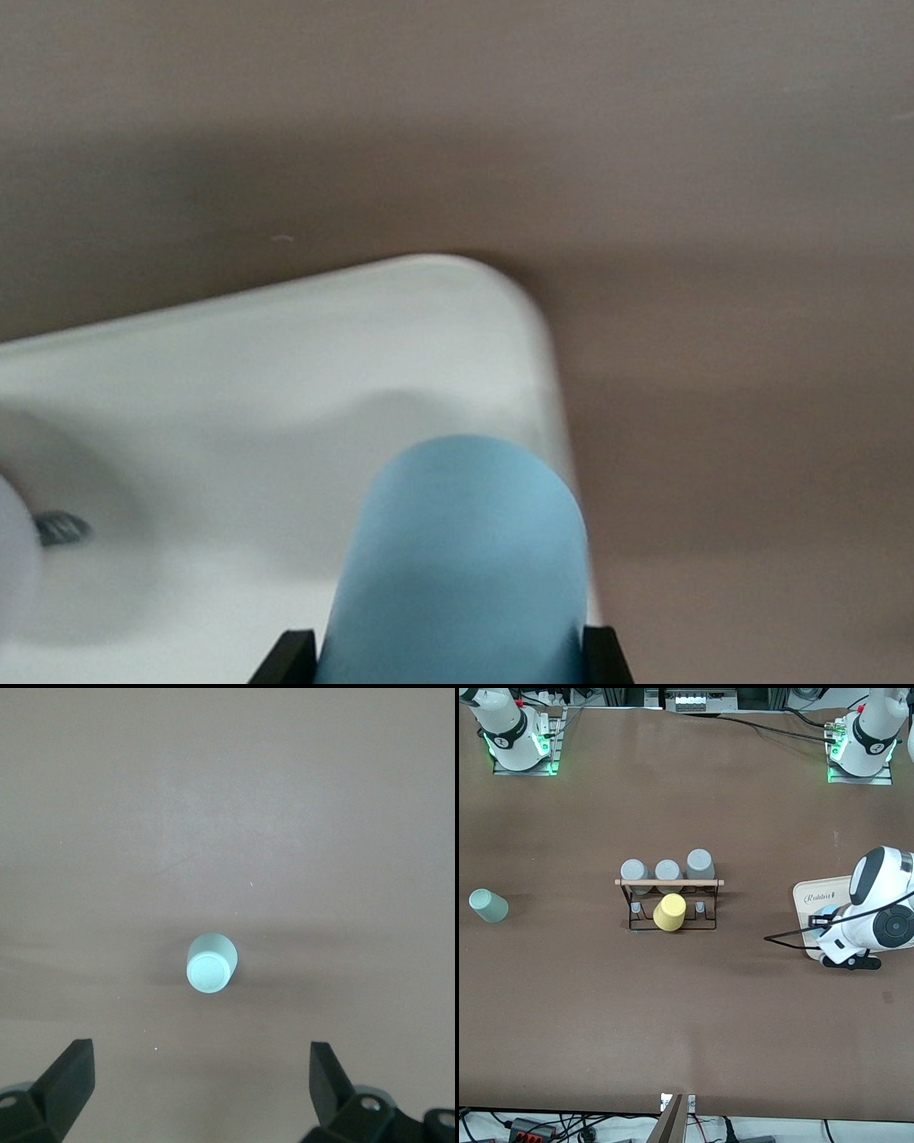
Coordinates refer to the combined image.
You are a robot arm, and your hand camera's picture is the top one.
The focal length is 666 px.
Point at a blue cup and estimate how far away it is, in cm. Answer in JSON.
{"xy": [449, 614], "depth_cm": 13.5}
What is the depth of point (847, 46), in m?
0.195
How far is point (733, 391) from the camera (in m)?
0.242
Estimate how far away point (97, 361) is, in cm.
23.1
